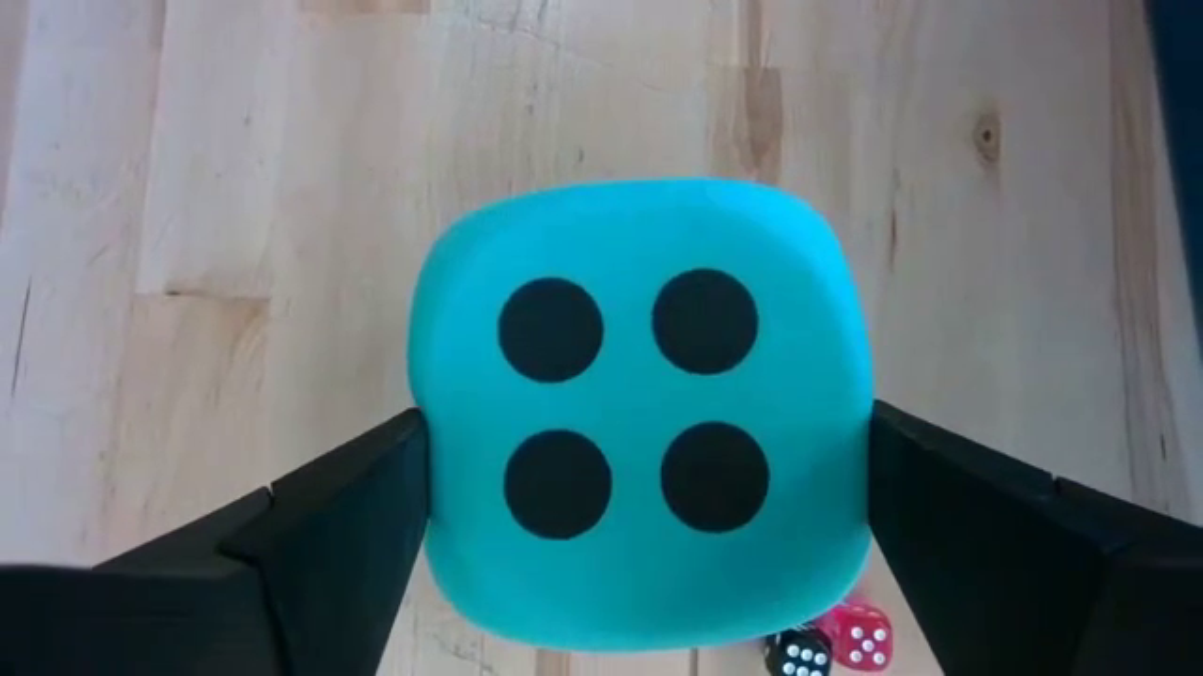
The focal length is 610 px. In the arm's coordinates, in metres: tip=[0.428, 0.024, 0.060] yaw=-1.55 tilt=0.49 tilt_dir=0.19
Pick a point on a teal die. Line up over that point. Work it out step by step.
Teal die: at (641, 376)
Going straight down, the gripper lands at: (658, 438)
Error right in the picture: about -0.003 m
Error up in the picture: about 0.010 m
Picture right, in the arm's axes = (cos(yaw), sin(yaw)) = (cos(-1.55), sin(-1.55)) = (0.021, -1.000)
Picture up, in the arm's axes = (-sin(yaw), cos(yaw)) = (1.000, 0.021)
Move = error right * picture right + error up * picture up = -0.003 * (0.021, -1.000) + 0.010 * (1.000, 0.021) = (0.010, 0.003) m
Target = tip + move = (0.428, 0.024) + (0.010, 0.003) = (0.438, 0.027) m
Length of the move = sqrt(0.010^2 + 0.003^2) = 0.010 m
Already lined up (within 0.02 m)? 0.010 < 0.02, so yes
